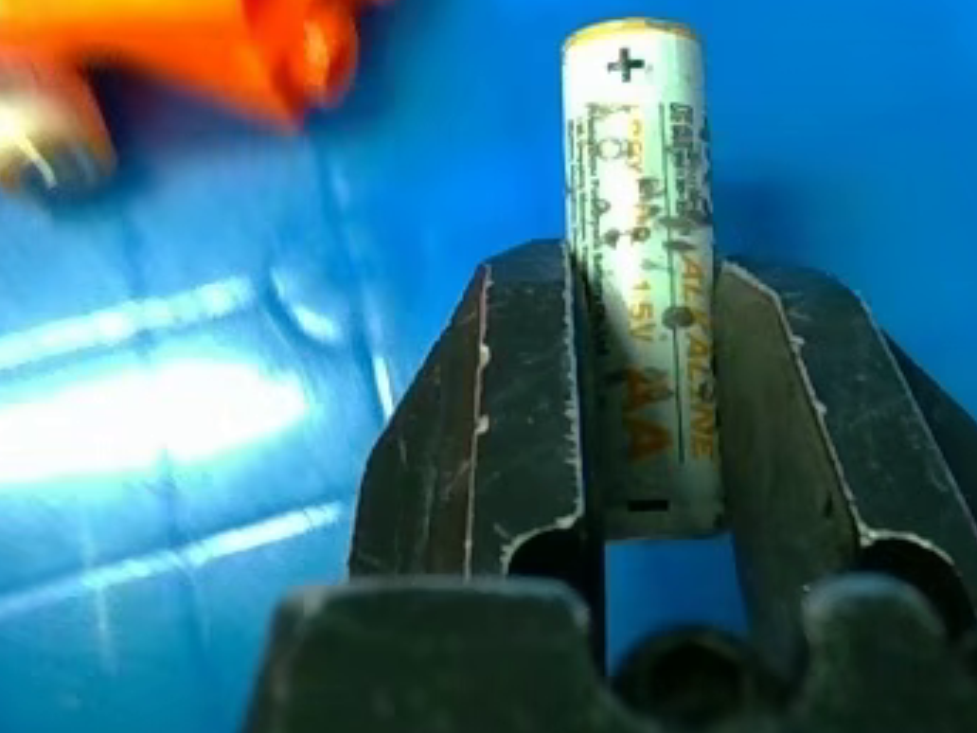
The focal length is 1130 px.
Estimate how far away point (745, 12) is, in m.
0.141
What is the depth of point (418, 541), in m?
0.066
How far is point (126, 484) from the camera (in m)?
0.126
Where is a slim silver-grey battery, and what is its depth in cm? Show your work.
Location: (634, 254)
Opposite edges: (630, 21), (654, 538)
Size in the image = √((654 − 630)² + (538 − 21)²) = 518 px
Actual size ≈ 5.1 cm
Distance = focal length × actual size / size in the image = 1130 × 5.1 / 518 = 11.1 cm
